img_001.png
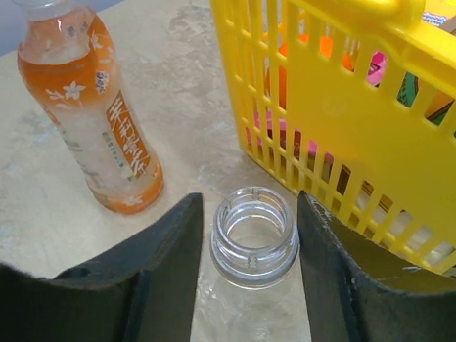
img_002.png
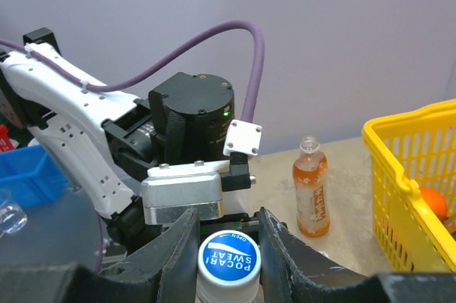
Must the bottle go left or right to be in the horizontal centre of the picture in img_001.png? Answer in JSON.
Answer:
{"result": "right"}
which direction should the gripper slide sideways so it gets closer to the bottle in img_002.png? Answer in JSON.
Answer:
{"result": "right"}
